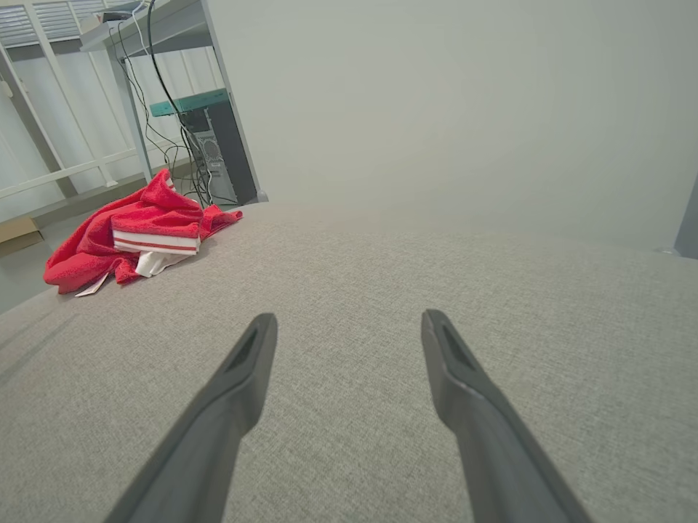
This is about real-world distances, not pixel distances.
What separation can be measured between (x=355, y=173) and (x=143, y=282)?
1.821 feet

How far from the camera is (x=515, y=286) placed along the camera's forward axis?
25.5 cm

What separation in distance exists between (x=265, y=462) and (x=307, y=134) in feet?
2.63

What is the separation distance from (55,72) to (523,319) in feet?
8.19

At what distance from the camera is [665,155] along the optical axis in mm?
461

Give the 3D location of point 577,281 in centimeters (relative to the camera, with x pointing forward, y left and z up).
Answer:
(25.4, -16.0, -1.4)

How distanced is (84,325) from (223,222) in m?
0.21

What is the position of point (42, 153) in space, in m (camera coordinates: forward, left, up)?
(1.840, 1.632, 0.576)

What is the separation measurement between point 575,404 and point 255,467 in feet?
0.49

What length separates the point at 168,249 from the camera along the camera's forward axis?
0.37m

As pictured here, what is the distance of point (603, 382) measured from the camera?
0.568 feet

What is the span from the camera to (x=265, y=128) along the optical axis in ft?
3.10

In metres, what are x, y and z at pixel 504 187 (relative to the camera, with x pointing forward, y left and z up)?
(0.618, -0.265, 0.126)

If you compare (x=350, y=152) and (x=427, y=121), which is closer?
(x=427, y=121)

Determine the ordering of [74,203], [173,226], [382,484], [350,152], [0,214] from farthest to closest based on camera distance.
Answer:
[74,203]
[0,214]
[350,152]
[173,226]
[382,484]

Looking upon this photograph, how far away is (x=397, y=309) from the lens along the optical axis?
0.815 ft

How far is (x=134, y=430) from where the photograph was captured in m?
0.20

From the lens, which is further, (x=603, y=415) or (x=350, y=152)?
(x=350, y=152)

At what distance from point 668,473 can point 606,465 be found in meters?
0.02

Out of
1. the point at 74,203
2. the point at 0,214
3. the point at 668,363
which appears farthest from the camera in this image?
the point at 74,203

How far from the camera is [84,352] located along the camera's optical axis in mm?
277

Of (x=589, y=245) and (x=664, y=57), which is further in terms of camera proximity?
(x=664, y=57)

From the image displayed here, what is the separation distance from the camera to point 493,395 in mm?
76
